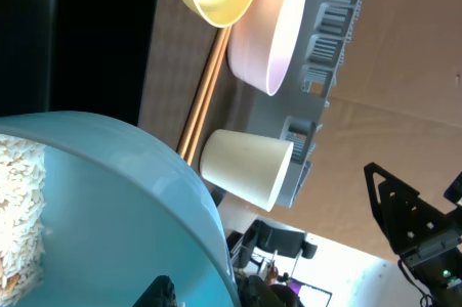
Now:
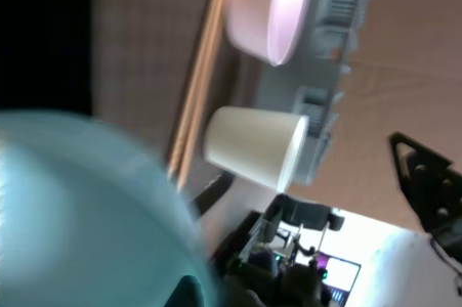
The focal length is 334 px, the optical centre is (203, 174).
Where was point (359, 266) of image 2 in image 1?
[330, 294]
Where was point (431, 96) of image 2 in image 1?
[401, 133]
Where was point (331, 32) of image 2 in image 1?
[313, 69]
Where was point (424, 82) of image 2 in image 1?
[395, 120]
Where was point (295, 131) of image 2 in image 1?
[285, 155]
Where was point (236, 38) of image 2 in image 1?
[236, 68]
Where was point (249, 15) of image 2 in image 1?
[250, 49]
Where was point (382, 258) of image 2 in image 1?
[352, 287]
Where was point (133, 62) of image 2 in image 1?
[153, 84]
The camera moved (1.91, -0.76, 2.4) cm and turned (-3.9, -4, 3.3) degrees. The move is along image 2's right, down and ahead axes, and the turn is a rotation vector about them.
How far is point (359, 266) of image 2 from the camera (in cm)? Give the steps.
Match in image 1: (330, 294)
Lens distortion: small
With the camera's turn undone = (330, 294) rotated by (3.9, 4, -3.3) degrees = (361, 264)
Parallax in x = 361 - 359 = 2 px, too small to triangulate
Estimated depth ≈ 293.3 cm
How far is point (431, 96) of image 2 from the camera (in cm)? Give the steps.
Match in image 1: (401, 133)
Lens distortion: small
With the camera's turn undone = (401, 133) rotated by (3.9, 4, -3.3) degrees = (433, 95)
Parallax in x = 433 - 431 = 2 px, too small to triangulate
Estimated depth ≈ 81.2 cm
